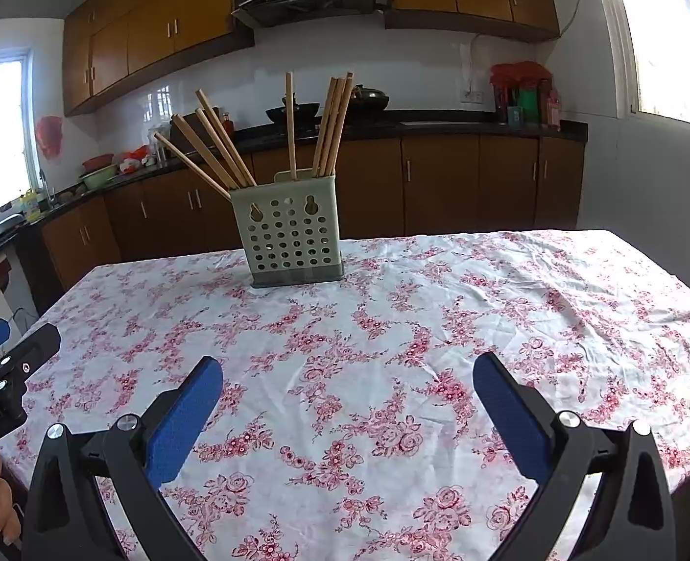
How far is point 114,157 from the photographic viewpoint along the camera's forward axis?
73.35 inches

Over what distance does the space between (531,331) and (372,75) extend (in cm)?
197.3

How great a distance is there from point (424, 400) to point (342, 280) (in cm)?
22.3

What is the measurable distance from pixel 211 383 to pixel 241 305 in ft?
0.959

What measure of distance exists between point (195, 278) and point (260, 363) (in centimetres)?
25.3

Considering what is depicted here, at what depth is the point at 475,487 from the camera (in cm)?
15.8

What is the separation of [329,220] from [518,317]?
0.257 meters

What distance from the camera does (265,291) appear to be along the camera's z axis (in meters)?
0.407

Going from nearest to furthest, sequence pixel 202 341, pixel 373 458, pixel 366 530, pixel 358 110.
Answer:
pixel 366 530, pixel 373 458, pixel 202 341, pixel 358 110

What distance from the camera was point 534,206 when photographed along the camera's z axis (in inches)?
58.51

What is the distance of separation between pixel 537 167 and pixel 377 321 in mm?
1625

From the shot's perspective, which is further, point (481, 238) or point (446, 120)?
point (446, 120)

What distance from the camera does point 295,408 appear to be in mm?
237

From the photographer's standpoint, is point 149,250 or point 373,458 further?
point 149,250

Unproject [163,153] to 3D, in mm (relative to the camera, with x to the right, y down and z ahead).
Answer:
(-1371, -941, 1833)

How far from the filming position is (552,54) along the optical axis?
124.6 centimetres

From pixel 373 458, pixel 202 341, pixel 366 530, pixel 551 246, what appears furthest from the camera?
pixel 551 246

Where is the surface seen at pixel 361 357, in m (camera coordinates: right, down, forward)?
(0.015, 0.074, 0.284)

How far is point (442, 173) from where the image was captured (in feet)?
4.723

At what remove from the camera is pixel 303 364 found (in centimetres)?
28.3

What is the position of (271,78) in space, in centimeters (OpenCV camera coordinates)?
(-50.9, -136.7, 167.5)

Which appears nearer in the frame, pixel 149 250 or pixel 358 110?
pixel 358 110

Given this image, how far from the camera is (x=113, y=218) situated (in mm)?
1589
